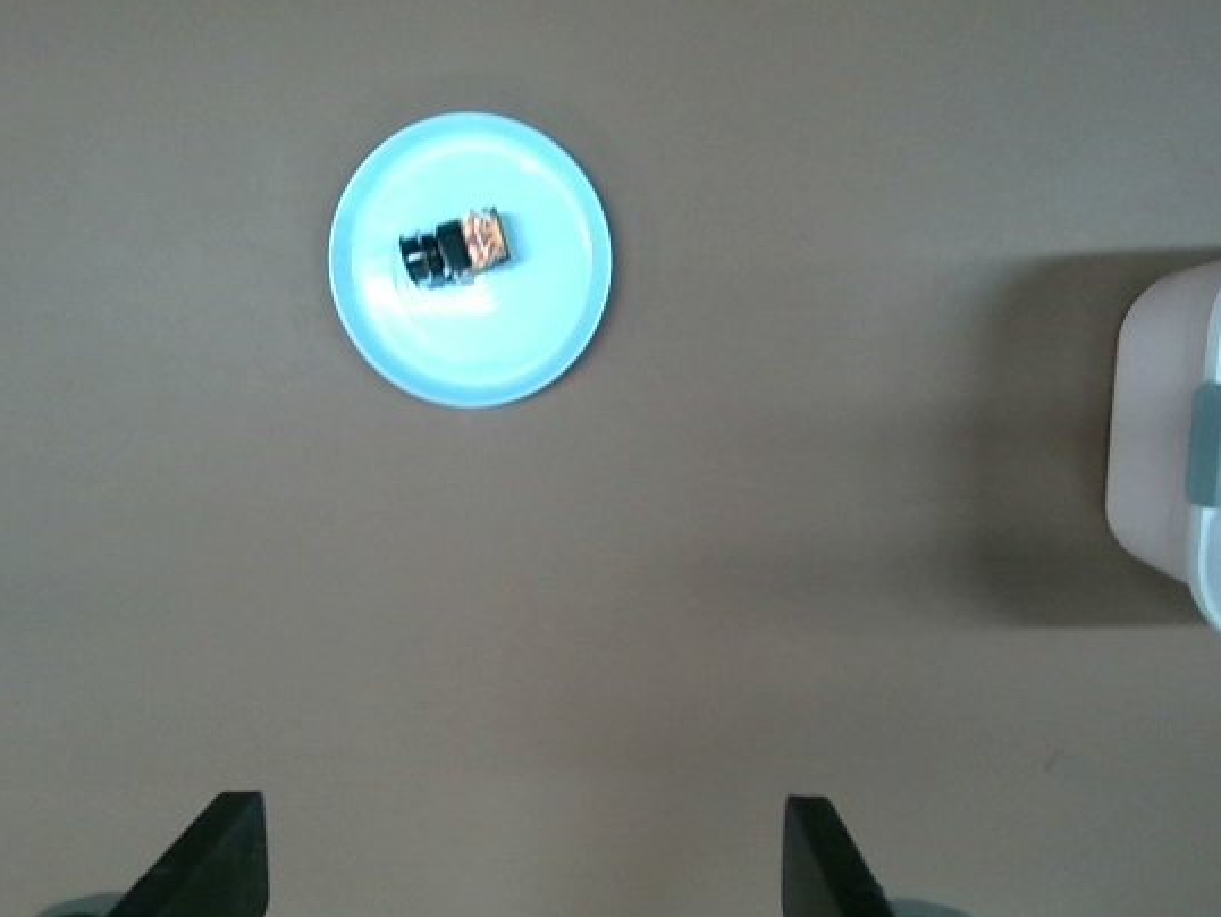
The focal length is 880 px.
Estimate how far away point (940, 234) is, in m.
0.577
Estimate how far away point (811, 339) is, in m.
0.592
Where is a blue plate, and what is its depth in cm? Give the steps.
Position in the image: (486, 341)
Opposite edges: (470, 114), (470, 407)
Span in pixels = 407 - 114 = 293 px
Actual span ≈ 18.7 cm
Depth = focal length * actual span / span in pixels = 880 * 18.7 / 293 = 56.2 cm
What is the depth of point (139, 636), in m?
0.643
